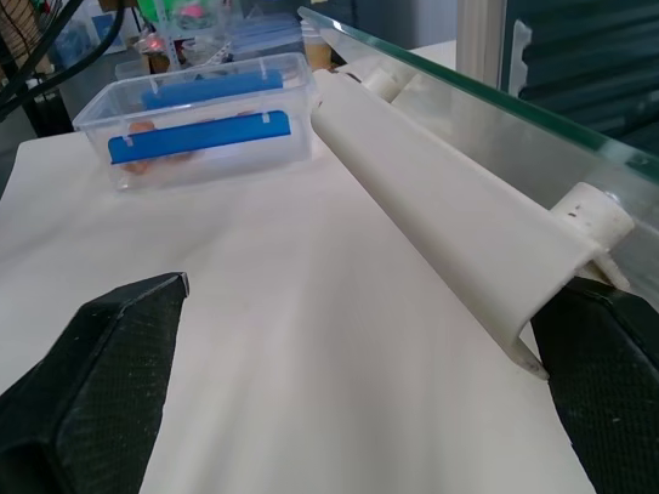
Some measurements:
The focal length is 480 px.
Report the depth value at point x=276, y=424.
0.206 metres
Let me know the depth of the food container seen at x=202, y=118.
0.385 metres
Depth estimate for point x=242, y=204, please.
0.387 metres
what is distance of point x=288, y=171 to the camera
0.424 metres
